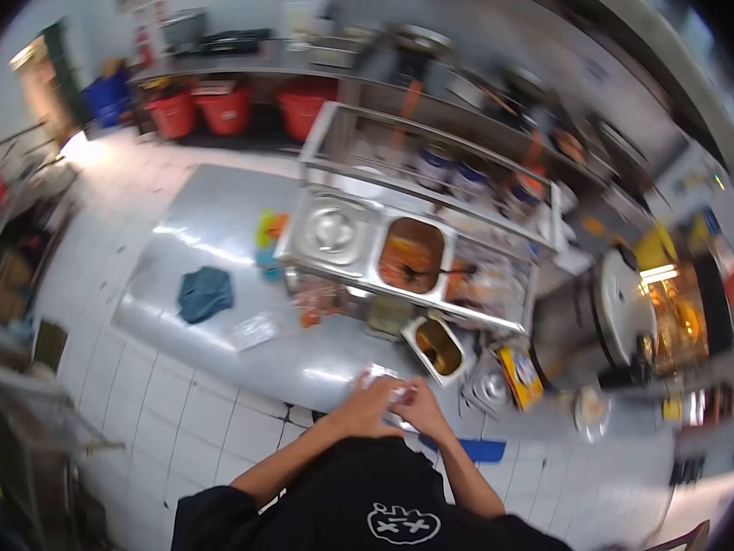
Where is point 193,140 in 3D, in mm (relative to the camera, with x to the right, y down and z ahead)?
(-1514, -1208, 1926)

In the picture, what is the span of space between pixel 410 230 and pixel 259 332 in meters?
0.47

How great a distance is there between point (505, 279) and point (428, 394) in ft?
1.47

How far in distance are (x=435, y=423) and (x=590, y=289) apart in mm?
519

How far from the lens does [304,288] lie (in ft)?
2.43

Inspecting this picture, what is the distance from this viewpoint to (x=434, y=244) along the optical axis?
689 mm

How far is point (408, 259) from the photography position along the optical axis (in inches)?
26.06

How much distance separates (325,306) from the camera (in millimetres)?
758

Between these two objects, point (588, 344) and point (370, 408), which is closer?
point (370, 408)

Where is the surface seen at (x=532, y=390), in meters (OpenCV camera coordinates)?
(0.510, 0.346, 0.697)

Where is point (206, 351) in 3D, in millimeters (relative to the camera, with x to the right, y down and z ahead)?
(-456, 214, 687)

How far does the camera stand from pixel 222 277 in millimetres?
677

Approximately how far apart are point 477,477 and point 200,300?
783 millimetres

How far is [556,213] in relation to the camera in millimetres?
558

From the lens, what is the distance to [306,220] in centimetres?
56.6

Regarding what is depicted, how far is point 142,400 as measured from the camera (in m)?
1.14

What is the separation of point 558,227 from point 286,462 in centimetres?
77.7

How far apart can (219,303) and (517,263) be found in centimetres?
90.2

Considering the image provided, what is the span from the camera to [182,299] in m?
0.67
